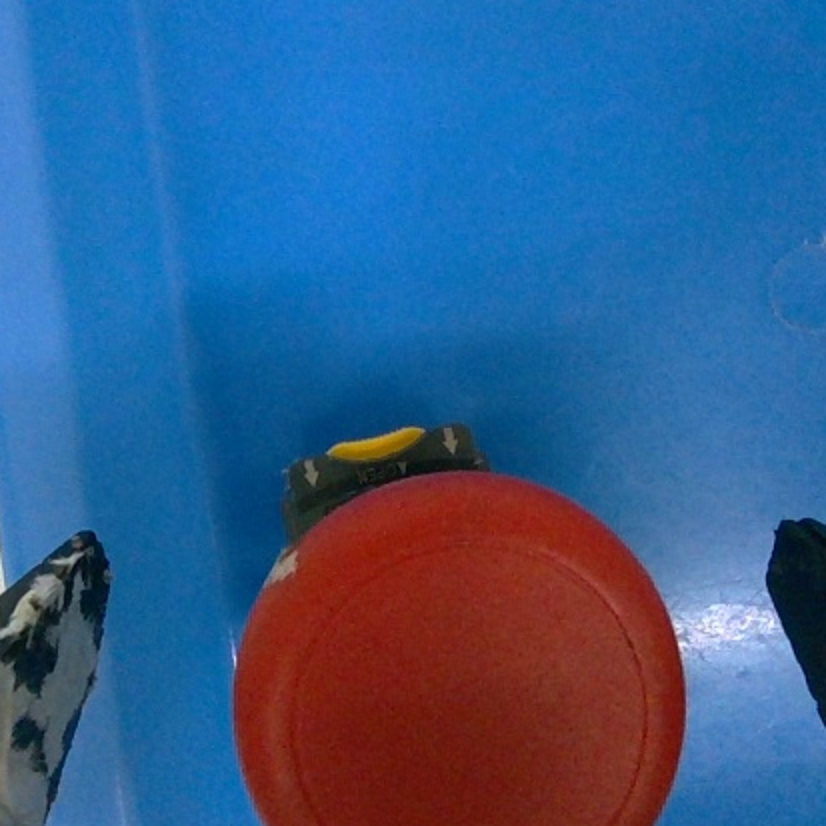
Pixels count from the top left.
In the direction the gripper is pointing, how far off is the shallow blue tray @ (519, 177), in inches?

2.6 inches

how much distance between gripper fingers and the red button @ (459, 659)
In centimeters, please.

2.7 centimeters

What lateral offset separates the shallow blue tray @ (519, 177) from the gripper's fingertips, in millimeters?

16 millimeters to the right

